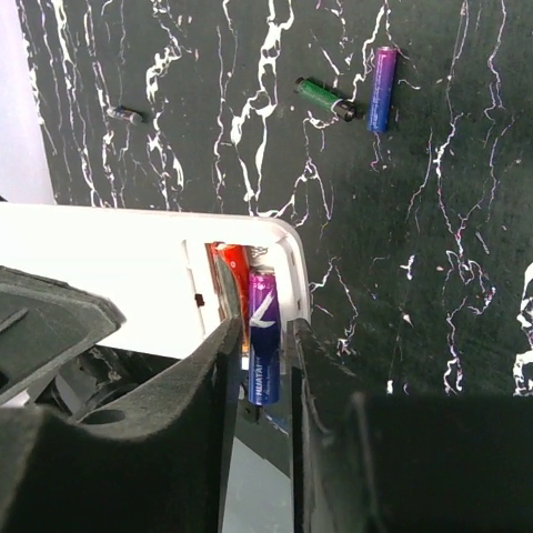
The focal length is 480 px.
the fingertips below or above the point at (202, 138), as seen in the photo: below
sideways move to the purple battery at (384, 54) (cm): 6.0 right
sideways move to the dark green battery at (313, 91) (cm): 2.6 right
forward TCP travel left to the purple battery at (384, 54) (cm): 15.9
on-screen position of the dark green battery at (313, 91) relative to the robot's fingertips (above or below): above
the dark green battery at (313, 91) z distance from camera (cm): 28.2
